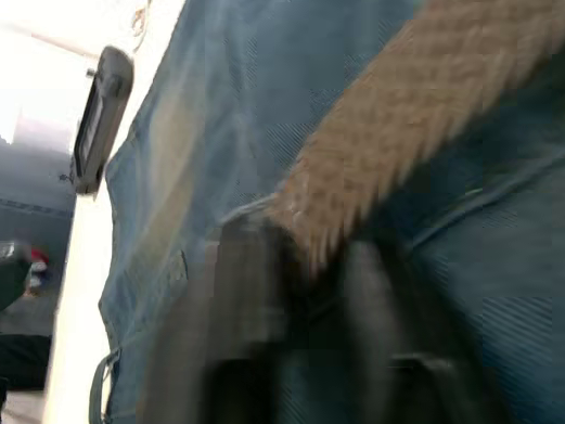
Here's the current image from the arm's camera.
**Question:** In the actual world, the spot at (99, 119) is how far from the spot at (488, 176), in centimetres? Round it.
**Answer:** It's about 56 centimetres.

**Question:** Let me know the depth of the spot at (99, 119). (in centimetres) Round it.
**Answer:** Looks like 55 centimetres.

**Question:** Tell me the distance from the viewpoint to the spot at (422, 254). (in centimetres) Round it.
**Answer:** 8 centimetres, roughly.

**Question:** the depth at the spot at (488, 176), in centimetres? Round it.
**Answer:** The spot at (488, 176) sits about 8 centimetres away.

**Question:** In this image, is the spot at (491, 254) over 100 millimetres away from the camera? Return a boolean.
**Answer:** false

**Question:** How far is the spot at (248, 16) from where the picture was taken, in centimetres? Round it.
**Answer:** It's 17 centimetres away.

